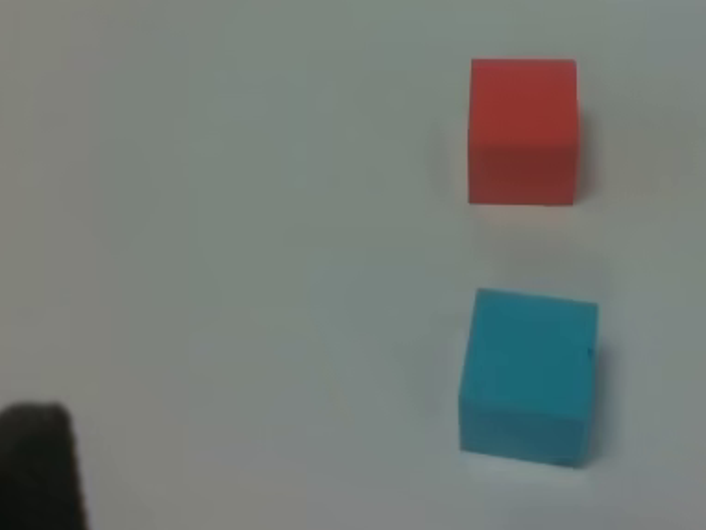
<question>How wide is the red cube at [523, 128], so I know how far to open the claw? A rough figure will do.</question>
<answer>about 40 millimeters</answer>
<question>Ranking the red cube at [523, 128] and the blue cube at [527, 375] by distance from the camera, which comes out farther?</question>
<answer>the red cube</answer>
